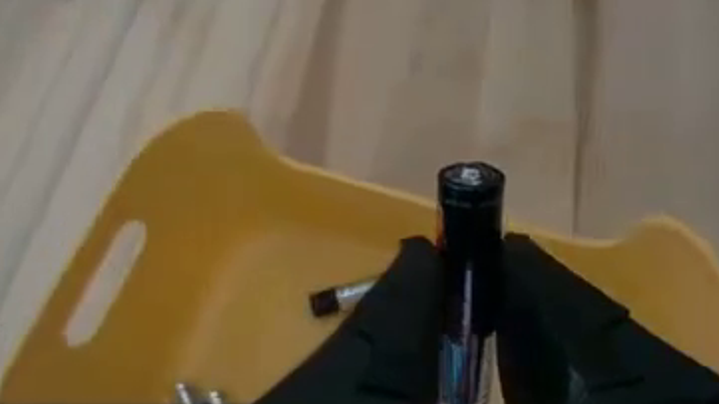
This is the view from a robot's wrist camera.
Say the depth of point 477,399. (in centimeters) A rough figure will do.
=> Around 10 cm
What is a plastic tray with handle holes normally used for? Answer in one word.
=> Carrying
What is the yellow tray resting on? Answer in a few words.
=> A pale wooden surface
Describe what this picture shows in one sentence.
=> A black gripper holds a dark battery upright above a yellow tray with more batteries in it, on a pale wooden surface.
